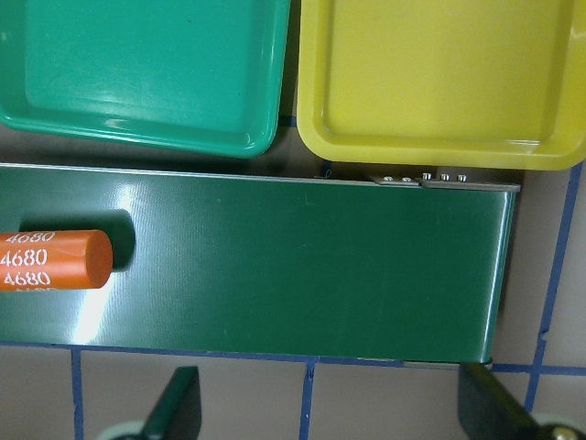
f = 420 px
> What's the distance between the gripper's fingertips and the green tray near 179,73?
31.5 centimeters
> Current distance from fingertips to the orange cylinder?
25.8 centimeters
